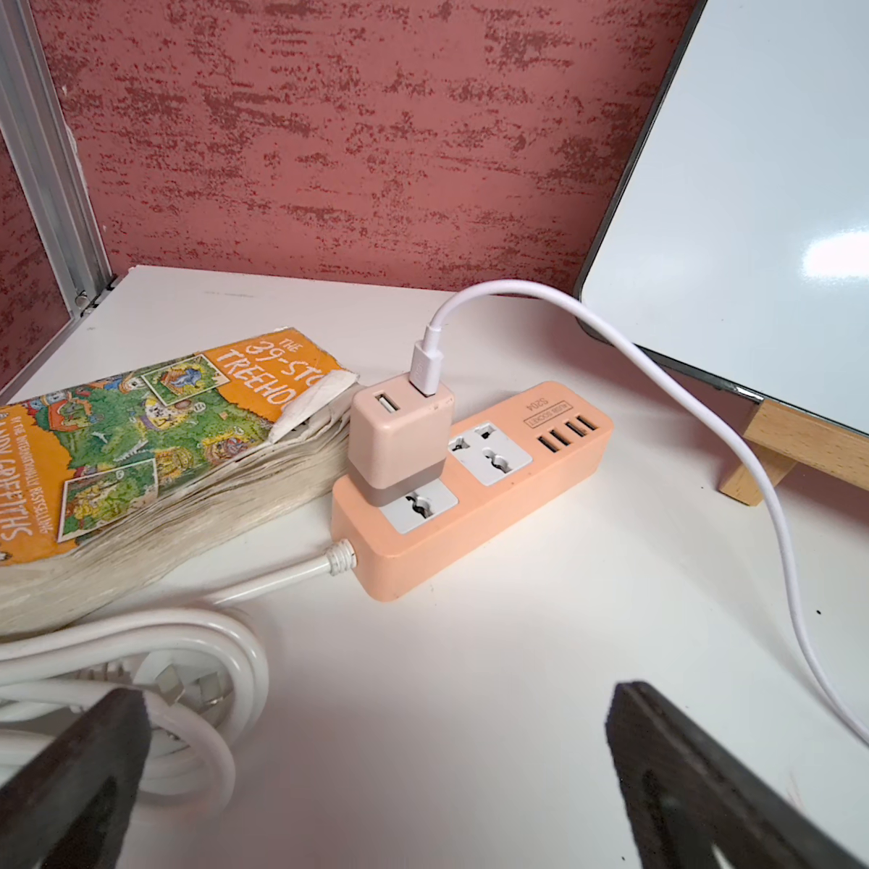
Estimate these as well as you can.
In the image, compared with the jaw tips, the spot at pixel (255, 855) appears lower.
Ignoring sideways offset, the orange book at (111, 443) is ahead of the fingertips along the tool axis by 15.1 cm.
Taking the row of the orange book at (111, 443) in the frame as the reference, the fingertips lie below it.
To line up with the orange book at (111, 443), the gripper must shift left.
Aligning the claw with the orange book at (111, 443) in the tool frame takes 13.2 cm left and 2.6 cm down.
